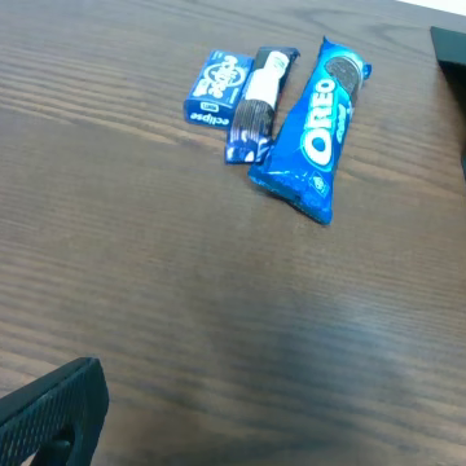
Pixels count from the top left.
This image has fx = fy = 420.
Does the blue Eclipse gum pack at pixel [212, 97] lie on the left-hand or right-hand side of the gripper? Left
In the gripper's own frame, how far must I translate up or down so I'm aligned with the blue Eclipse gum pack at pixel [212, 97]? Up by 2.6 cm
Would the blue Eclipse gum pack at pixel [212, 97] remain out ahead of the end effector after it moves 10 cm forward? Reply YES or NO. YES
